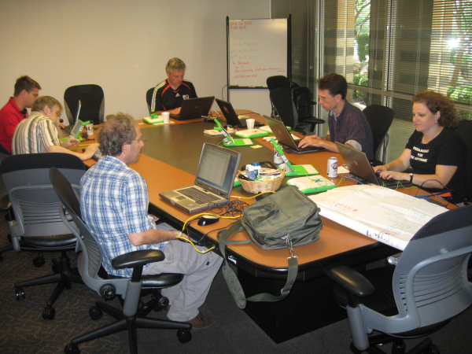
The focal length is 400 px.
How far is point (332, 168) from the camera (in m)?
2.445
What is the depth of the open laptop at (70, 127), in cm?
405.5
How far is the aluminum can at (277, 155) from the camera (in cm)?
274.6
